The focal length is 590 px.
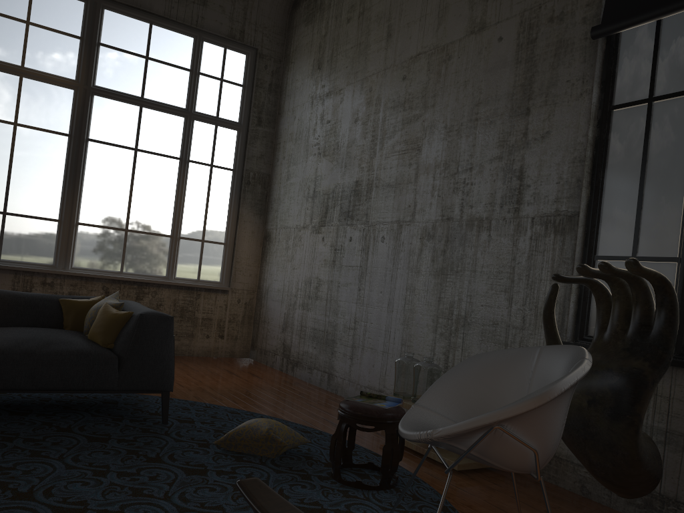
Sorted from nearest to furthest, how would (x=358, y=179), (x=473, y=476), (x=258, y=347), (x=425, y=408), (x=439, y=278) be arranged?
(x=425, y=408) → (x=473, y=476) → (x=439, y=278) → (x=358, y=179) → (x=258, y=347)

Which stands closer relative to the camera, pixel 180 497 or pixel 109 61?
pixel 180 497

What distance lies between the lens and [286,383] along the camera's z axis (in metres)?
6.73

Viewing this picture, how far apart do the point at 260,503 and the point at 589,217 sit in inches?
129

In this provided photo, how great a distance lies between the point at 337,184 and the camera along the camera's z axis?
687 cm

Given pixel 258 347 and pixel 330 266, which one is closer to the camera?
pixel 330 266

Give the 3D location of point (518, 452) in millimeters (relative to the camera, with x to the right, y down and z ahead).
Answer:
(723, 727, 2432)

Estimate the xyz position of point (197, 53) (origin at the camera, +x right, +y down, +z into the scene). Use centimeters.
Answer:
(-192, -296, 788)

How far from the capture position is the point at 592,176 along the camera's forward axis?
4112 mm

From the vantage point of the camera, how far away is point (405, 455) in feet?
14.2

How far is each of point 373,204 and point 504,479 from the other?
125 inches

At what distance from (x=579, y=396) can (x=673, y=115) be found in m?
1.90

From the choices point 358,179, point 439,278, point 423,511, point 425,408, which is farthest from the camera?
point 358,179

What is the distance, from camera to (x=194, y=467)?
11.6 feet

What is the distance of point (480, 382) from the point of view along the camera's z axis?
9.90 ft

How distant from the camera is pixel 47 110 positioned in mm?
6996

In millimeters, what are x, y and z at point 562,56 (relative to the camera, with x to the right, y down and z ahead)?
(1621, -1609, 4347)

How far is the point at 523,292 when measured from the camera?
4.43 m

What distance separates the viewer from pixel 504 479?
4022mm

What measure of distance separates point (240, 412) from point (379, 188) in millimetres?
2662

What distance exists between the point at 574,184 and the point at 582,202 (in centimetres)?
14

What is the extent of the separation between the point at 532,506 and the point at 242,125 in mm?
6382

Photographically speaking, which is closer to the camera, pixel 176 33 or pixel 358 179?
pixel 358 179
